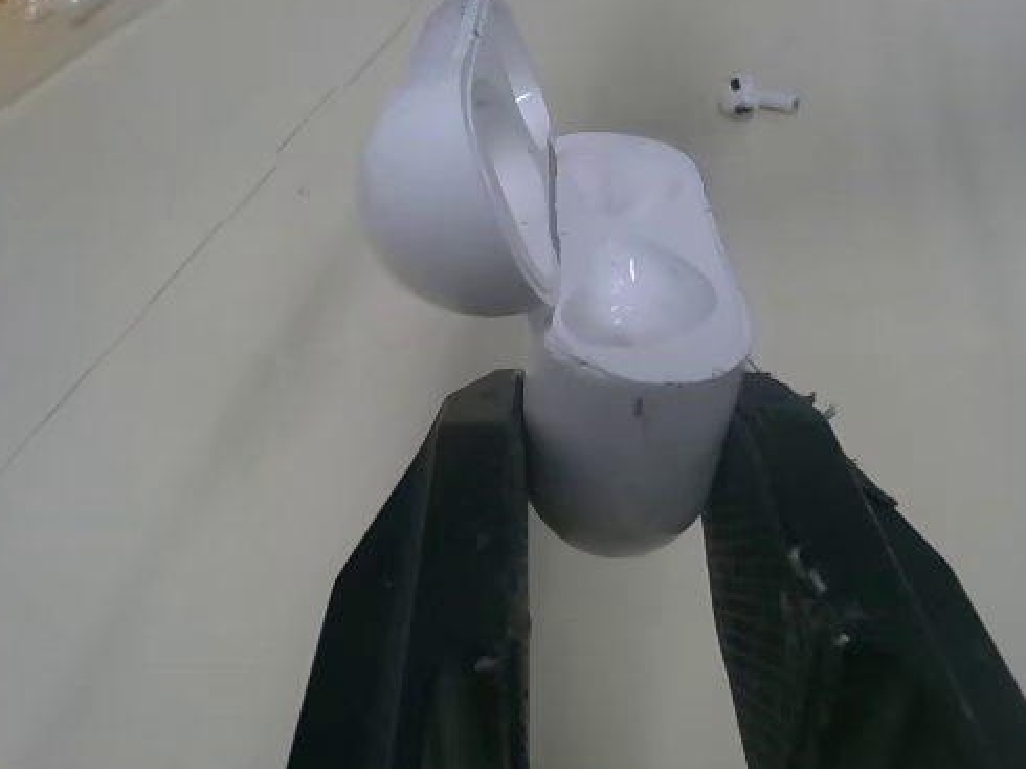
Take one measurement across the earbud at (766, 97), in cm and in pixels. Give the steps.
Actual size ≈ 2.8 cm
Edge pixels: (721, 97), (796, 97)
Size in the image = 796 - 721 = 75 px
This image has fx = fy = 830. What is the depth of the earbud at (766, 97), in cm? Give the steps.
Distance = focal length · actual size / size in the image = 830 · 2.8 / 75 = 31.0 cm
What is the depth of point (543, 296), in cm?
7.3
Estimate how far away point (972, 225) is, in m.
0.251
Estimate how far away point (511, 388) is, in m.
0.082
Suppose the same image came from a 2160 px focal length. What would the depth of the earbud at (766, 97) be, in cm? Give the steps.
Distance = focal length · actual size / size in the image = 2160 · 2.8 / 75 = 80.6 cm
